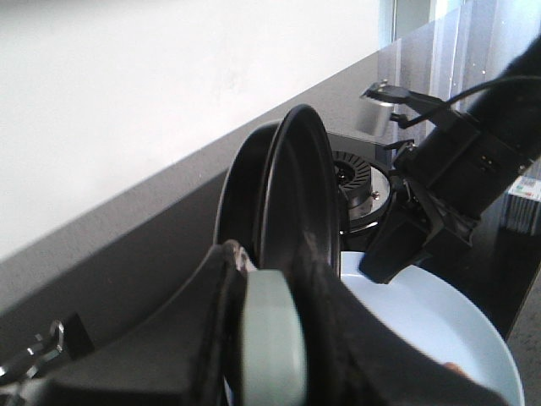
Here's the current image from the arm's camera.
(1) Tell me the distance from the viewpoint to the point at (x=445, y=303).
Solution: That's 0.324 m.
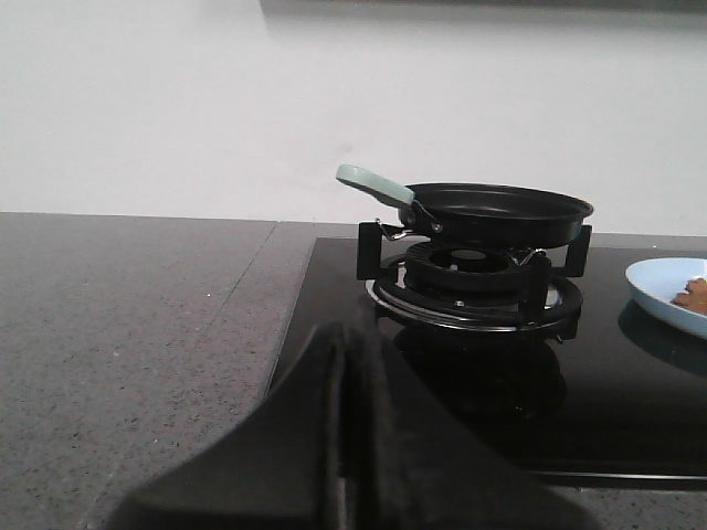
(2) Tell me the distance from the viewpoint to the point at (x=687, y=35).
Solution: That's 0.677 m.
